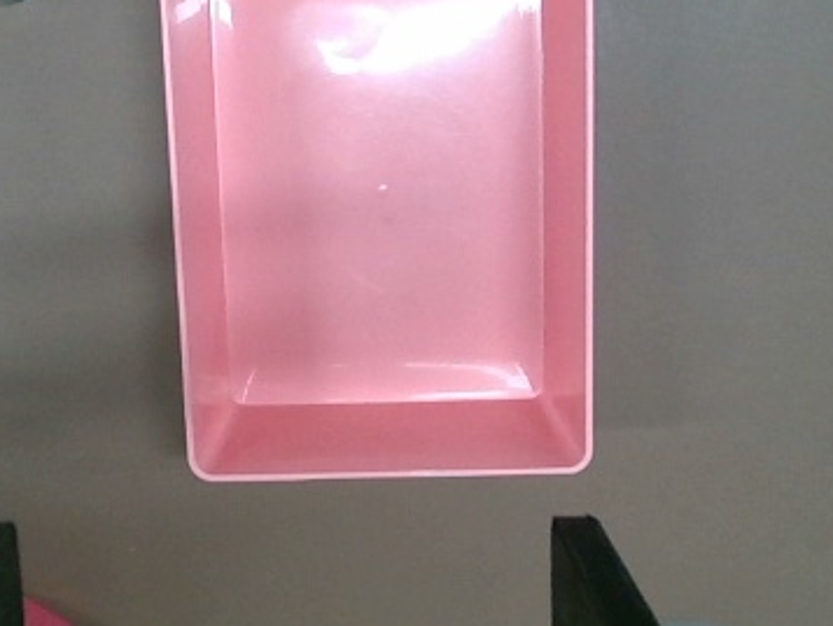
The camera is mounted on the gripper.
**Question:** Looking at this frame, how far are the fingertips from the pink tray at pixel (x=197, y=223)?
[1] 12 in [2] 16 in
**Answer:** 2

